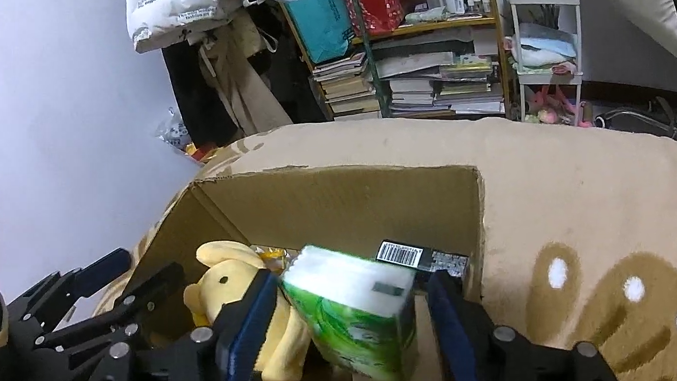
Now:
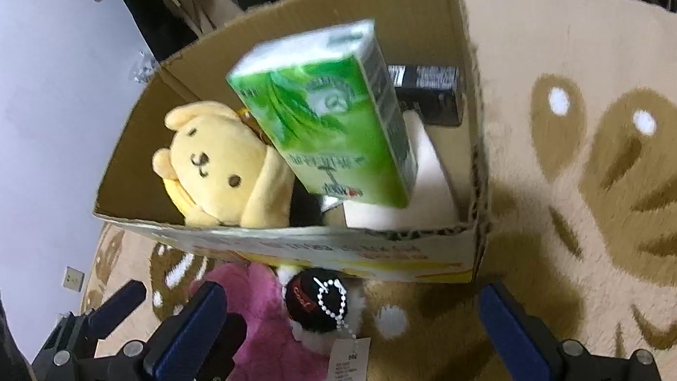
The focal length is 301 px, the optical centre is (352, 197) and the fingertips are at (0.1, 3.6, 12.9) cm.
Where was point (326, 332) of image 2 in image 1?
out of view
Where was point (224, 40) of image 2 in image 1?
[257, 183]
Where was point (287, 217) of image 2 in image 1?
[301, 368]
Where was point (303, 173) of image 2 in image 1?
[327, 353]
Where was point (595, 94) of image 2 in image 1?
[593, 261]
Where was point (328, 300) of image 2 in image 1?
out of view
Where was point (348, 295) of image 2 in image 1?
out of view
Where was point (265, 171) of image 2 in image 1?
[288, 332]
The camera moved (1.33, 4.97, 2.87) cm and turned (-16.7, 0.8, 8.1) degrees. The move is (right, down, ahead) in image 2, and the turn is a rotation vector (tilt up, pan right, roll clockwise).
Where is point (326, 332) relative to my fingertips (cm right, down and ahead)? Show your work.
Match in image 1: out of view, so can't triangulate
Depth by eye ≈ 14.9 cm
Right of the camera ≈ -1.4 cm
Down from the camera ≈ 7.2 cm
Offset = (right, down, depth) − fingertips = (-1.4, 7.2, 14.9) − (0.1, 3.6, 12.9) = (-1.5, 3.6, 2.0) cm
Between the fingers? no
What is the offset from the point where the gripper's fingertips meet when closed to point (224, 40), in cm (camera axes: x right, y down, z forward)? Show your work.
Match in image 1: (257, 183)
Lens distortion: too large to triangulate
Depth by eye ≈ 18.4 cm
Right of the camera ≈ -9.4 cm
Down from the camera ≈ -11.5 cm
Offset = (right, down, depth) − fingertips = (-9.4, -11.5, 18.4) − (0.1, 3.6, 12.9) = (-9.5, -15.1, 5.5) cm
Between the fingers? no
